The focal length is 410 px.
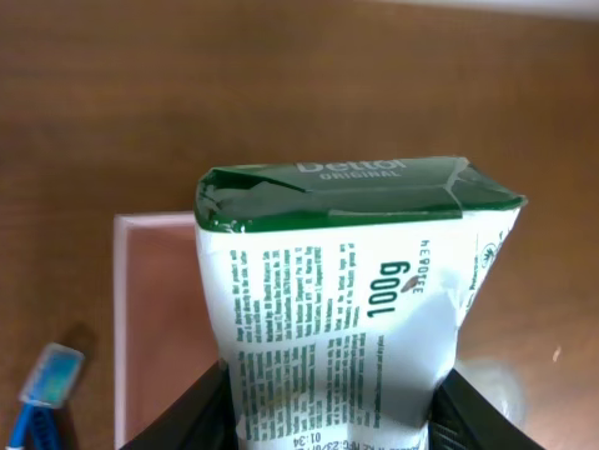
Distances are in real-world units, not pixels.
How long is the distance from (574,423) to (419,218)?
42.0cm

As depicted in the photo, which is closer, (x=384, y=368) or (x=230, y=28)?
(x=384, y=368)

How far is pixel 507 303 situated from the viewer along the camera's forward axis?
37.6 cm

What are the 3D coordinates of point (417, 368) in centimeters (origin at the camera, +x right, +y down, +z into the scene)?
(2.2, 2.6, 7.3)

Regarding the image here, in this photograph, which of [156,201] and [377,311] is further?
[156,201]

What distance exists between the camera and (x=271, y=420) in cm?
7.4

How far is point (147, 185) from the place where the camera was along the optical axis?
1.100ft

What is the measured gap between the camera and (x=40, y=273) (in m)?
0.299

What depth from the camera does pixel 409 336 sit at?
0.231 ft

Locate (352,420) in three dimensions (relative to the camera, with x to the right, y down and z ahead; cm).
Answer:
(1.0, 3.7, 7.6)

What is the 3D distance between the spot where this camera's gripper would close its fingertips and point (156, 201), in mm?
272

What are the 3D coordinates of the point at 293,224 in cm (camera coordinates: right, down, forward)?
(-0.1, 0.0, 6.0)

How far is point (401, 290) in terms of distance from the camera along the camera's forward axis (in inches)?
2.62

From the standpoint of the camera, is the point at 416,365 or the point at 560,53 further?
the point at 560,53

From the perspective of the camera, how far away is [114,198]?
0.326 m

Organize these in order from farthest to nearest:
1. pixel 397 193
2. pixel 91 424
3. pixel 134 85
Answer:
pixel 134 85, pixel 91 424, pixel 397 193

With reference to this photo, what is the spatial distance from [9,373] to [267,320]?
0.290 meters

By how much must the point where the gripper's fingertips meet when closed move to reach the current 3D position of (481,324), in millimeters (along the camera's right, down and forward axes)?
(162, 59, 268)

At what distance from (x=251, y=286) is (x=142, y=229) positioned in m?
0.201

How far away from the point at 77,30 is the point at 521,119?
463mm

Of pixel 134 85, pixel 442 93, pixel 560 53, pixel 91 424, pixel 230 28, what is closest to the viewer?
pixel 91 424

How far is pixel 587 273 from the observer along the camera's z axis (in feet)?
1.347

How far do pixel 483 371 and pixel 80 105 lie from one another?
16.21 inches

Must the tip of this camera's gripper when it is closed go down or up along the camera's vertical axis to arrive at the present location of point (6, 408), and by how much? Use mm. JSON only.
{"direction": "down", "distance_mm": 82}

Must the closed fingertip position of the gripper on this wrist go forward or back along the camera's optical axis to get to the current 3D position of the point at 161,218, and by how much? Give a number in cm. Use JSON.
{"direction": "forward", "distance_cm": 15.0}

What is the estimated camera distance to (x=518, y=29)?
50.6cm

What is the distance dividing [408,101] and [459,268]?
0.394 meters
